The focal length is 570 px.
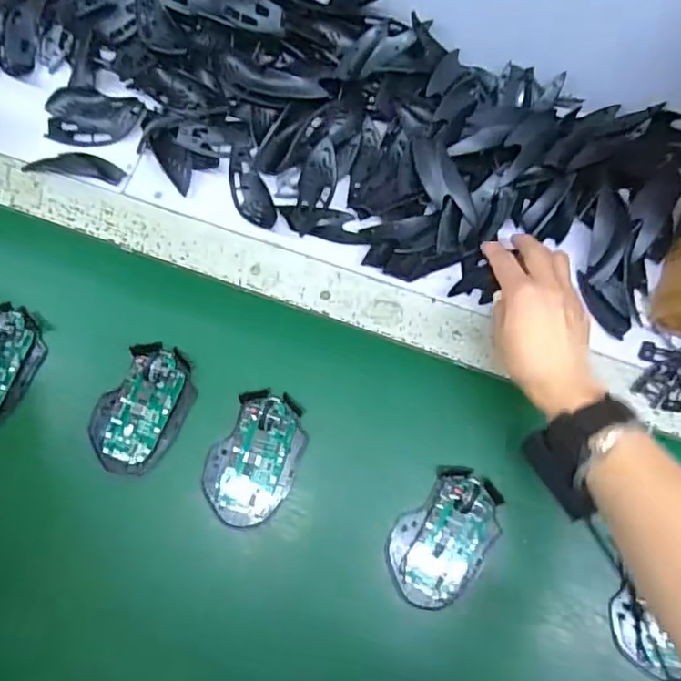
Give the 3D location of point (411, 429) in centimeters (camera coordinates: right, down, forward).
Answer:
(10.1, 12.7, 81.3)

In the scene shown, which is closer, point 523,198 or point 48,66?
point 523,198

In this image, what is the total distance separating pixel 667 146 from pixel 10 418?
67.0cm

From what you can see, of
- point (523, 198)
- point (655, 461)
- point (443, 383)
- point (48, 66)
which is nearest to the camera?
point (655, 461)

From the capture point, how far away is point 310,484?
32.00 inches

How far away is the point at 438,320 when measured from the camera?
1.720 ft

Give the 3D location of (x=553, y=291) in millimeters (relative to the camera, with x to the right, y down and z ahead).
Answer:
(160, -37, 426)

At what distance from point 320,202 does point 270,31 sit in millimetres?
162

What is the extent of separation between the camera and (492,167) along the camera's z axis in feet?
1.745

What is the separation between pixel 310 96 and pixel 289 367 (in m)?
0.390

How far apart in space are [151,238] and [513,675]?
1.722ft

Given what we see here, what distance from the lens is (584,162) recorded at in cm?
52.6

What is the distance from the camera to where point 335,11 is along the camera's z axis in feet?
1.806

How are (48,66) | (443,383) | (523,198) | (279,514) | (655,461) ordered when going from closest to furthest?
1. (655,461)
2. (279,514)
3. (523,198)
4. (48,66)
5. (443,383)

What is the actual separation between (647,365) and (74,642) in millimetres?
579

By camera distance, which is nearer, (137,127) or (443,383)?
(137,127)

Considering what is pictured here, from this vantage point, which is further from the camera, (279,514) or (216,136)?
(216,136)

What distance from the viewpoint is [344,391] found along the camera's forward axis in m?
0.831

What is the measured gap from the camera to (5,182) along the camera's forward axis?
562 mm

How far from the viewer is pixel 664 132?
1.800 feet

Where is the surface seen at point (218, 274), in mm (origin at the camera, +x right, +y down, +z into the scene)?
(-117, -63, 539)

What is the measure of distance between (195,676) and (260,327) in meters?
0.427

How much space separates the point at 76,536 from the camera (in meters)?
0.538
